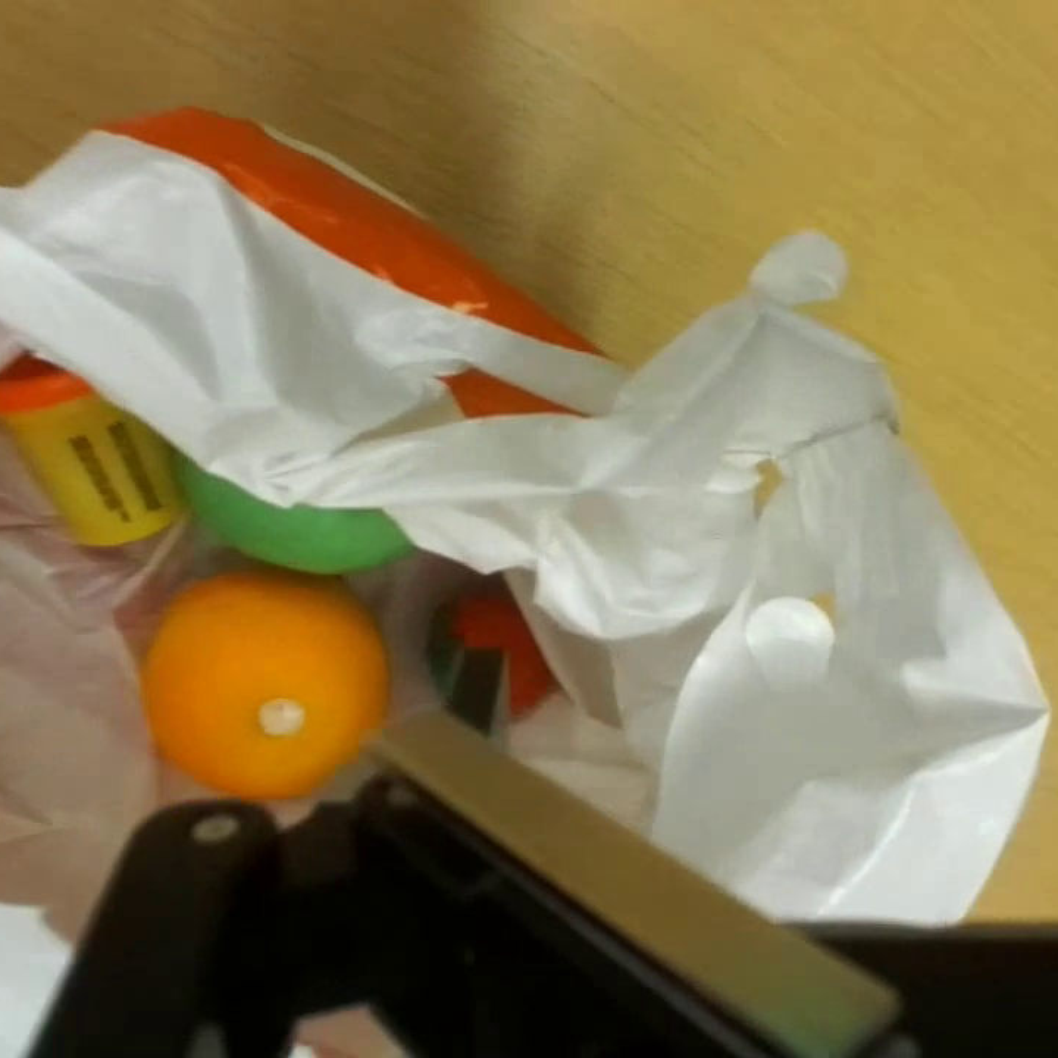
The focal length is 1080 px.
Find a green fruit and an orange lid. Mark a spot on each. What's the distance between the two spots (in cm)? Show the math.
Green fruit: pixel (303, 538), depth: about 30.0 cm
Orange lid: pixel (36, 384), depth: about 28.1 cm
Gap across the image: about 7.6 cm
Depth gap = 30.0 - 28.1 = 1.9 cm
Straight-line distance = sqrt(gap across the image^2 + depth gap^2) = sqrt(7.6^2 + 1.9^2) = 7.8 cm
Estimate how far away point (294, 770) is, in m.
0.331
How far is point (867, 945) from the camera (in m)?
0.093
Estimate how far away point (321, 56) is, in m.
0.320
